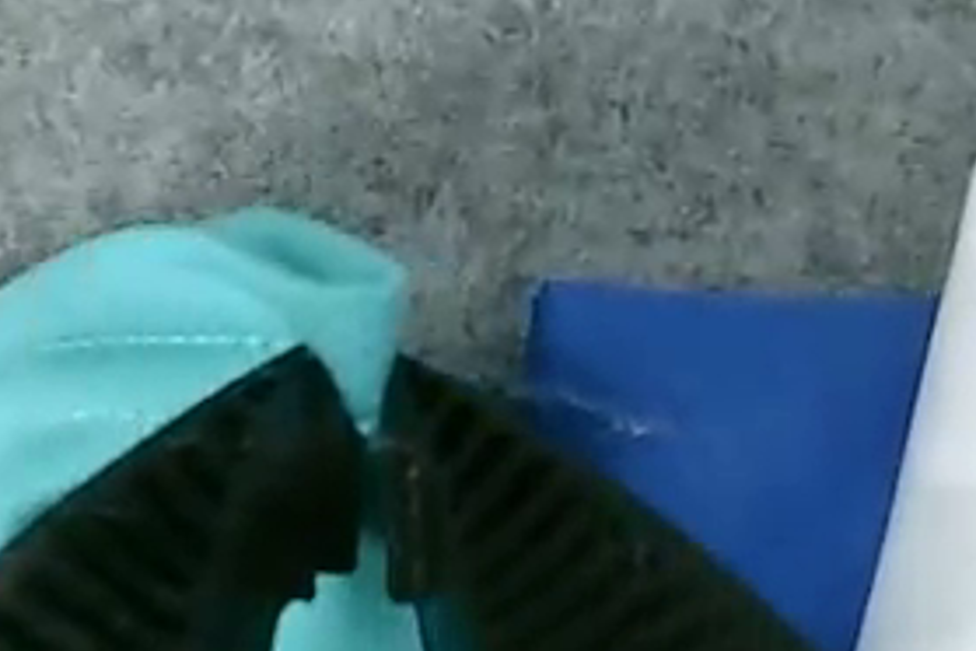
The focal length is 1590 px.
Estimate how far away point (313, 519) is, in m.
0.12
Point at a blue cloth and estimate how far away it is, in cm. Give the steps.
Pixel: (746, 414)
Edge pixels: (525, 398), (894, 482)
Size in the image = √((894 - 525)² + (482 - 398)²) = 378 px
Physical size ≈ 4.0 cm
Depth = focal length × physical size / size in the image = 1590 × 4.0 / 378 = 16.8 cm
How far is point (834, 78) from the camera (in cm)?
17.8
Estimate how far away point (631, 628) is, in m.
0.10
